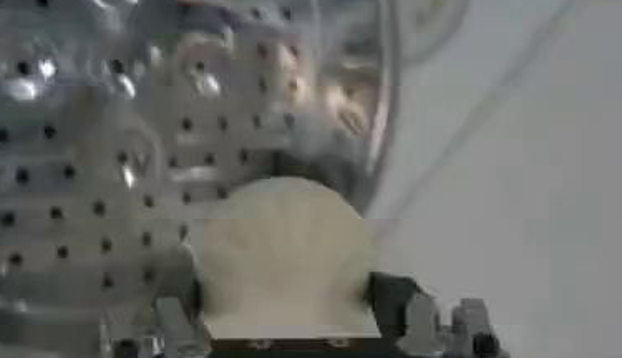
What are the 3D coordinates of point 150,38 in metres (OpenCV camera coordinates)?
(-0.093, -0.081, 0.303)

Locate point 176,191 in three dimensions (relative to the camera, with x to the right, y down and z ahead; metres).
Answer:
(-0.082, 0.007, 0.322)

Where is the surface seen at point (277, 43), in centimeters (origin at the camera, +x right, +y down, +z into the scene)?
(-2.2, -8.8, 35.1)

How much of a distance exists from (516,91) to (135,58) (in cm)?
51.7

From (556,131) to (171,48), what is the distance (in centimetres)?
44.2

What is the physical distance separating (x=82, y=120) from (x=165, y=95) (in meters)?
0.05

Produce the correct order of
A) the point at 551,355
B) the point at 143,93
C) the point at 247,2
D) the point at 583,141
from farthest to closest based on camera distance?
the point at 583,141
the point at 551,355
the point at 247,2
the point at 143,93

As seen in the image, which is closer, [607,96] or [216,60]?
[216,60]

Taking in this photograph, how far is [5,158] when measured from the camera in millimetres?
272

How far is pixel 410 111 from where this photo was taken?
625 mm

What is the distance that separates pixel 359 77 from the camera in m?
0.33

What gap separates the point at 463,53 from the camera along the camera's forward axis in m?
0.66

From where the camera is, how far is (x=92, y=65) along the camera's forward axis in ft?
0.94

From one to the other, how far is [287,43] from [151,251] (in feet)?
0.52

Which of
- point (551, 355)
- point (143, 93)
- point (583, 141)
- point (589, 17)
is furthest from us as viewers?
point (589, 17)

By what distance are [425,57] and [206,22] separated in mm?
363

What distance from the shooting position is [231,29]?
1.089 ft

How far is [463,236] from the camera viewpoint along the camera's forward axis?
577mm

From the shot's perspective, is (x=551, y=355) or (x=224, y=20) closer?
(x=224, y=20)

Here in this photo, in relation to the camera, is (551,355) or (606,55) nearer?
(551,355)

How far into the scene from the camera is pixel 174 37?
1.021 feet

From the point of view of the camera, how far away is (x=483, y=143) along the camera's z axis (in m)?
0.64

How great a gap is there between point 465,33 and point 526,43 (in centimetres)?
11.8
